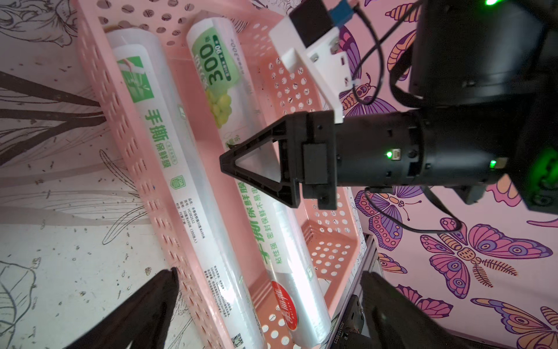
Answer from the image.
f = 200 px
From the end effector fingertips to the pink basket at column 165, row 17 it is 20.6 centimeters.
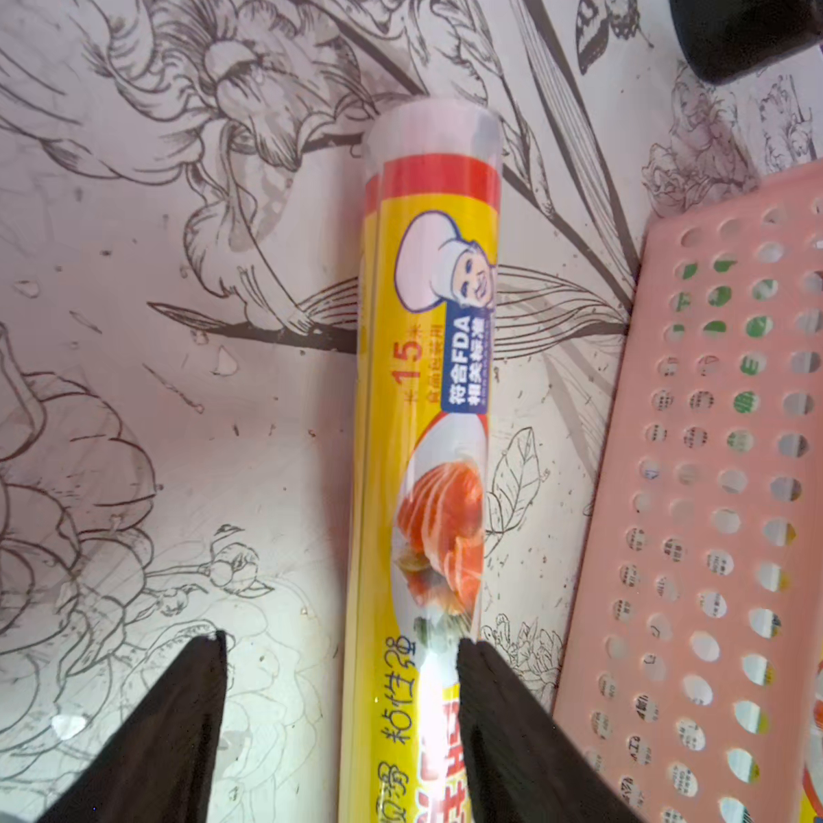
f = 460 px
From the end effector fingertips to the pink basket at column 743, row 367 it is 19.2 centimeters.
